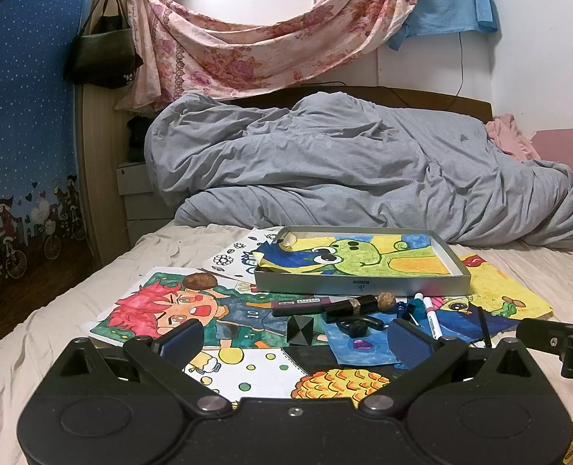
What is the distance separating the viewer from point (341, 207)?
0.67 metres

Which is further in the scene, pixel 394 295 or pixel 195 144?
pixel 195 144

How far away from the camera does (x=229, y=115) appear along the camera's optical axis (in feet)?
3.06

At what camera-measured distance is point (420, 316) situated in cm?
35.0

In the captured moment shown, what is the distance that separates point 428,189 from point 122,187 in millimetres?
1248

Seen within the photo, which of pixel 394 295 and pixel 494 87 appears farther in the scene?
pixel 494 87

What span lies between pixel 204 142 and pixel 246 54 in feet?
1.92

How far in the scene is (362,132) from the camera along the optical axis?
795 millimetres

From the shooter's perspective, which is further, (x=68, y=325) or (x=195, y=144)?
(x=195, y=144)

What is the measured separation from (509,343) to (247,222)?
28.81 inches

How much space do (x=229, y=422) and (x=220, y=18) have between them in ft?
5.59

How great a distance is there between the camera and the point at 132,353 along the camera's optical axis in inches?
3.02

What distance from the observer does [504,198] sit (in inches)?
21.17

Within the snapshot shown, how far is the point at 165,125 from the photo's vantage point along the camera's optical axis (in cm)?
88.2

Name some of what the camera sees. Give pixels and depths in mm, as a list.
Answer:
- brown nut (386, 301): 371 mm
- black cube (300, 330): 329 mm
- shallow grey metal tray (360, 285): 414 mm
- rumpled grey duvet (349, 173): 701 mm
- dark maroon marker (298, 306): 385 mm

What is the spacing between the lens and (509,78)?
102.3cm

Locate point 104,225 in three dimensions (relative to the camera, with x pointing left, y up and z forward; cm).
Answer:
(82.8, 4.6, 110.7)

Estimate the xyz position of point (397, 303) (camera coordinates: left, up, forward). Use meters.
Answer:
(-0.160, -0.101, 0.380)
